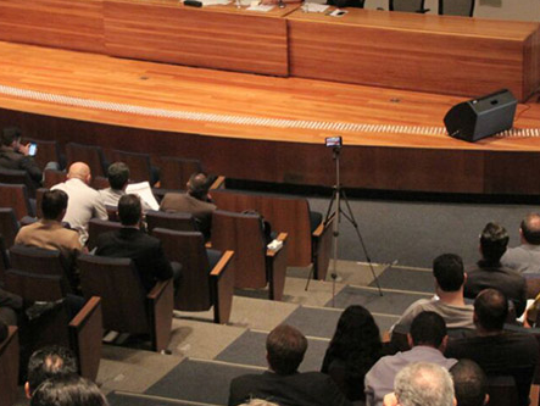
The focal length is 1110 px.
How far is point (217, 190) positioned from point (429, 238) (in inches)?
56.0

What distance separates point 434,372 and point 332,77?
600 centimetres

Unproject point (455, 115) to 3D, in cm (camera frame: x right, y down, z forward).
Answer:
(123, -58, 750)

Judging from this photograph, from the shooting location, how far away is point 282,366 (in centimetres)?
357

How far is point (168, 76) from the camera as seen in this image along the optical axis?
9064 millimetres

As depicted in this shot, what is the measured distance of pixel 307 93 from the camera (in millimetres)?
8532

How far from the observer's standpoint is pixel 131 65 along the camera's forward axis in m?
9.37

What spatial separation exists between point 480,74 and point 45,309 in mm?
4587

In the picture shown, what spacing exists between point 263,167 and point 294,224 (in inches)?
54.1

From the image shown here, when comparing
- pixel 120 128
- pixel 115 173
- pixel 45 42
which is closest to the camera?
pixel 115 173

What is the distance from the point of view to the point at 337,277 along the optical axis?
21.3 ft

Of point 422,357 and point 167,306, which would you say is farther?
point 167,306

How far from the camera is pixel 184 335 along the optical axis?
5.34m

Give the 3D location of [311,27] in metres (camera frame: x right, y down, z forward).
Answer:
(0.32, -1.37, 8.70)

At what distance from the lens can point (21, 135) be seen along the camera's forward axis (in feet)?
25.6

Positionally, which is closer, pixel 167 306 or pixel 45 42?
pixel 167 306

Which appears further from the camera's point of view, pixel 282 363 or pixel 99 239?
pixel 99 239

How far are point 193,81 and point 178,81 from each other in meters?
0.12

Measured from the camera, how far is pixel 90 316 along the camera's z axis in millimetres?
4614

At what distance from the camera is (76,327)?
176 inches

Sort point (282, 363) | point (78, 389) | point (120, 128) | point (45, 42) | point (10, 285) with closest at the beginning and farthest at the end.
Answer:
point (78, 389), point (282, 363), point (10, 285), point (120, 128), point (45, 42)

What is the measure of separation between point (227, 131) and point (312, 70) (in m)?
1.39

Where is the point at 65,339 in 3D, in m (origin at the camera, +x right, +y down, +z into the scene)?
(-0.86, 0.57, 4.63)
